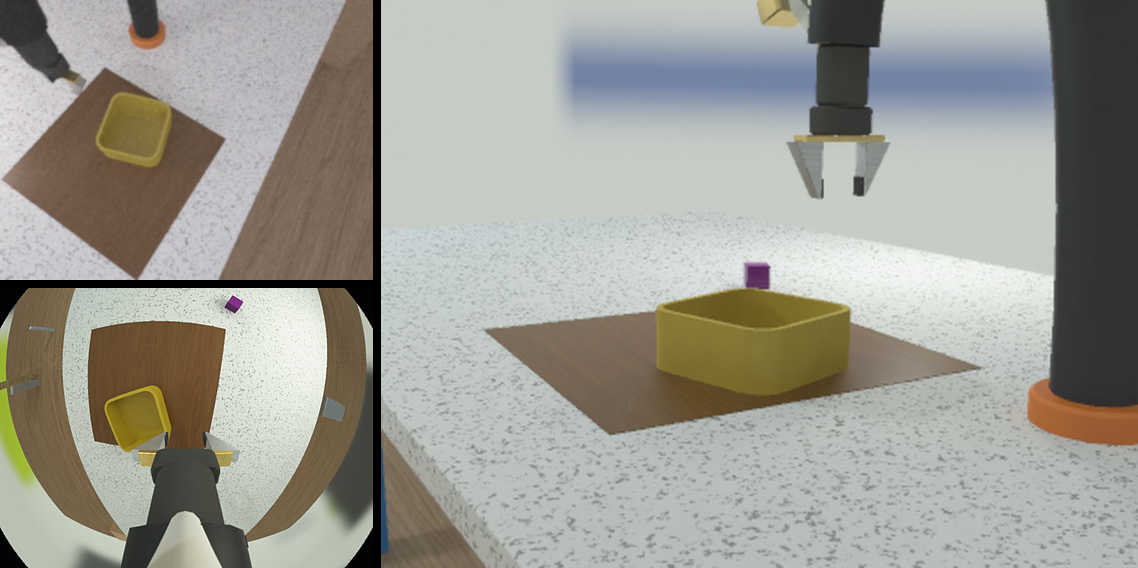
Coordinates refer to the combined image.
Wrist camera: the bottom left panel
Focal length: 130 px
From where the picture was taken, the tray at (138, 416) is about 30.0 centimetres away.
Between point (102, 498) and point (183, 298), the nearer to the camera turns out to be point (183, 298).
The photo places the cube at (233, 304) at a depth of 17.4 centimetres.
Of point (207, 308) and point (311, 444), the lower depth value goes to point (207, 308).
Relative to the camera, point (204, 415) sits at a depth of 30.2 centimetres.
The camera sees point (151, 310) at a depth of 20.3 centimetres.
